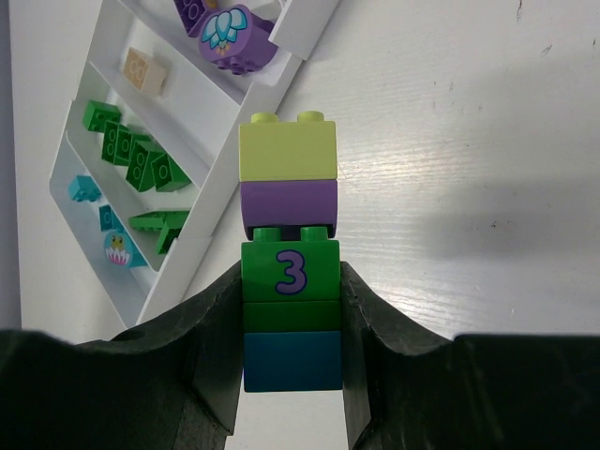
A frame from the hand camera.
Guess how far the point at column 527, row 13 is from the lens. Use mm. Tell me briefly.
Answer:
Around 201 millimeters.
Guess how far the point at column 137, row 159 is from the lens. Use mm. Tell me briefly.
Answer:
Around 389 millimeters.
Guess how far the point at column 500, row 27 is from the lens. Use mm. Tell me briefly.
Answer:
Around 209 millimeters.
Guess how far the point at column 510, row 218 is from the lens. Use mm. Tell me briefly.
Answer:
Around 210 millimeters.
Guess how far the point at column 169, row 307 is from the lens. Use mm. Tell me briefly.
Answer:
Around 388 millimeters.
